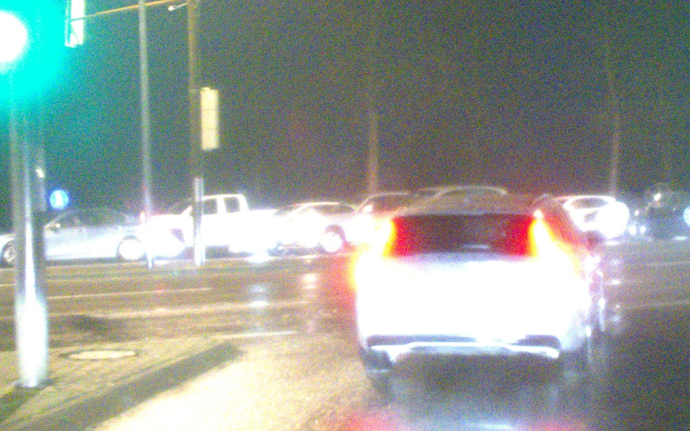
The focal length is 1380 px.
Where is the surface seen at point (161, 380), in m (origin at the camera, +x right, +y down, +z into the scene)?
(-1.38, 1.23, 10.40)

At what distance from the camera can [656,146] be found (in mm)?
62618

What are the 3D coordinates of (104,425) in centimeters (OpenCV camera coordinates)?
(-155, 134, 891)

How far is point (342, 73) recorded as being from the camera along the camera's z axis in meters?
45.2

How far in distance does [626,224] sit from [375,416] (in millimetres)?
30291

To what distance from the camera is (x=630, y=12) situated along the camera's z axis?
5183 centimetres

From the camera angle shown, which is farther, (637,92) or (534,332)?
(637,92)

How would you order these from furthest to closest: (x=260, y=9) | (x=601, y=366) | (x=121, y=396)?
(x=260, y=9), (x=601, y=366), (x=121, y=396)

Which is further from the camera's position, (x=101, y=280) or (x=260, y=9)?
(x=260, y=9)

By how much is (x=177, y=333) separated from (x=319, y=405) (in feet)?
17.6

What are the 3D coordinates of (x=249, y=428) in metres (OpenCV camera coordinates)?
(-0.63, 1.40, 9.13)

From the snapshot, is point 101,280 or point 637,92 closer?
point 101,280

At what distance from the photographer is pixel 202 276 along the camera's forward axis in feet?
82.6

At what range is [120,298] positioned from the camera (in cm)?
2046

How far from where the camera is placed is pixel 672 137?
210 feet

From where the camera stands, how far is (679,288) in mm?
19790

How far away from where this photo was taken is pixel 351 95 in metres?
45.2

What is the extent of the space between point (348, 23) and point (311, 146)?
599 inches

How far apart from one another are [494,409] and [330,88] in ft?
124

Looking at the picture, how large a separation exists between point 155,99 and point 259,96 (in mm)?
33159

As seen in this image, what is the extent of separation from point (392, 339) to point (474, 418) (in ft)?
3.05

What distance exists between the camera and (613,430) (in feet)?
29.2

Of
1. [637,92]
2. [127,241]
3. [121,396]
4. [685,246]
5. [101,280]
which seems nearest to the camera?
[121,396]
